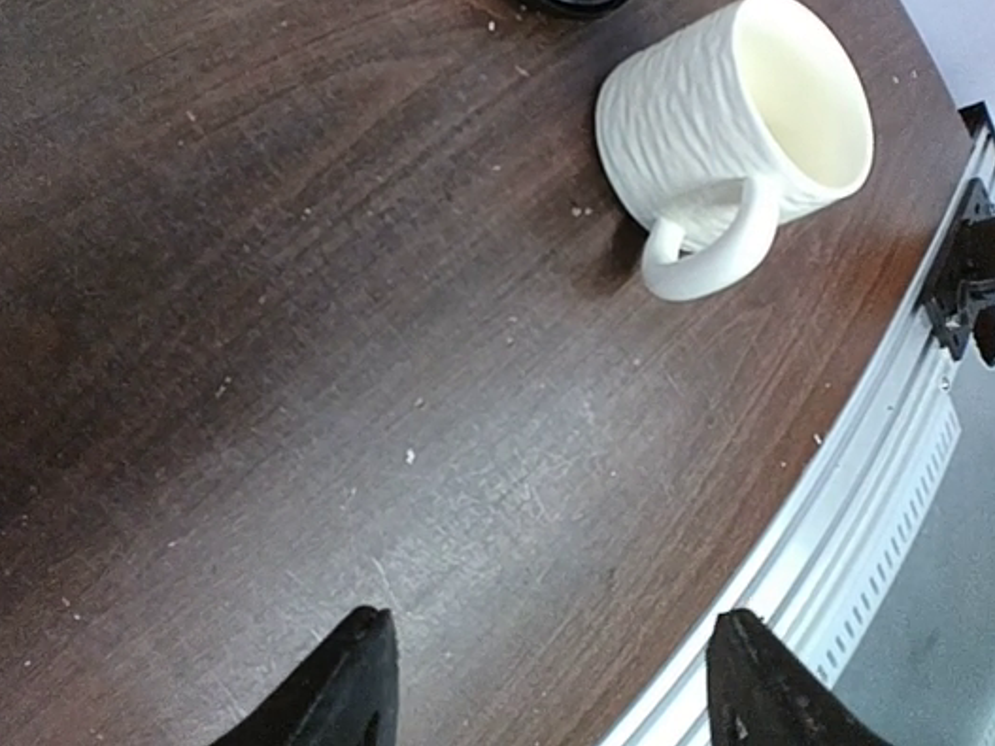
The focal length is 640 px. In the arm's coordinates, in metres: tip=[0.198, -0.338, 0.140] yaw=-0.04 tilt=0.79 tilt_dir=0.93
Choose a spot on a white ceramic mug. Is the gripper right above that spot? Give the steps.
White ceramic mug: at (733, 125)
Where the gripper would land: (366, 533)
Gap right in the picture ≈ 0.101 m
Gap up in the picture ≈ 0.142 m
Picture right, in the arm's axes = (cos(yaw), sin(yaw)) = (cos(-0.04), sin(-0.04)) = (0.999, -0.040)
Picture up, in the arm's axes = (-sin(yaw), cos(yaw)) = (0.040, 0.999)
Move = gap right * picture right + gap up * picture up = 0.101 * (0.999, -0.040) + 0.142 * (0.040, 0.999) = (0.107, 0.138) m
Goal = tip + move = (0.198, -0.338) + (0.107, 0.138) = (0.305, -0.200) m
Length of the move = sqrt(0.107^2 + 0.138^2) = 0.175 m
Lined up (within 0.02 m)? 0.175 >= 0.02, so no
